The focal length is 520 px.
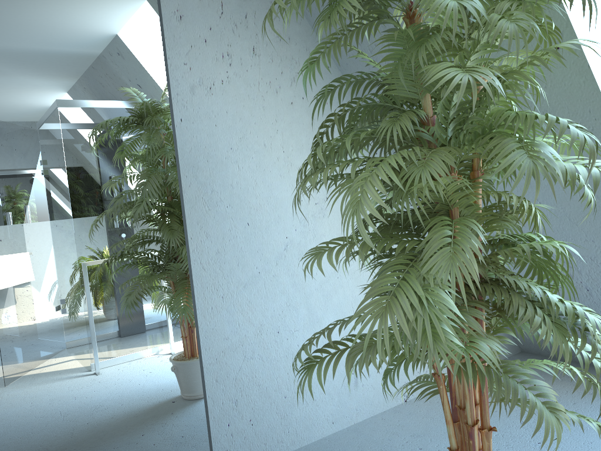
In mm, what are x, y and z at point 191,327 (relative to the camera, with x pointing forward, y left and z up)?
(2176, 458, -426)

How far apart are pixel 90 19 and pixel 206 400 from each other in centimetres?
158

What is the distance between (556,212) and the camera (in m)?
2.41

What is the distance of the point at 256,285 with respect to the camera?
2.34m

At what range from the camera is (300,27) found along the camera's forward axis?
2502mm

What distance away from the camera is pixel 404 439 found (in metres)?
2.43

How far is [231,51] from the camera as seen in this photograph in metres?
2.29

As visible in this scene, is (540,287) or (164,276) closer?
(540,287)

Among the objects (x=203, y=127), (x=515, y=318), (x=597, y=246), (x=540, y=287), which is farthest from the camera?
(x=597, y=246)

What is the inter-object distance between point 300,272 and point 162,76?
1.06 metres

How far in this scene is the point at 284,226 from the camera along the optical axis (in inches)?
95.6

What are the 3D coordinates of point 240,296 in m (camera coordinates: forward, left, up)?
(2.29, 0.26, -0.31)

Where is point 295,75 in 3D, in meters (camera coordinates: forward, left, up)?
(2.48, 0.02, 0.71)

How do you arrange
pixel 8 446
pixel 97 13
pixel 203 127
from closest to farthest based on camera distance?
pixel 8 446, pixel 97 13, pixel 203 127

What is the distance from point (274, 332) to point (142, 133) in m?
1.04

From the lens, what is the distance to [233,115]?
2289 mm

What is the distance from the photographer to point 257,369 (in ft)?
7.65

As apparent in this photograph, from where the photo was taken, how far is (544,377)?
2.99 metres

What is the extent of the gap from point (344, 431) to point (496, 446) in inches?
27.7

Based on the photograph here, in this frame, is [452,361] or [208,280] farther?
[208,280]

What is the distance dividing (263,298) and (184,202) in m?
0.57

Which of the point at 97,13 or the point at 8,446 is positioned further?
the point at 97,13

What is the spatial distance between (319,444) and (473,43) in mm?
1924
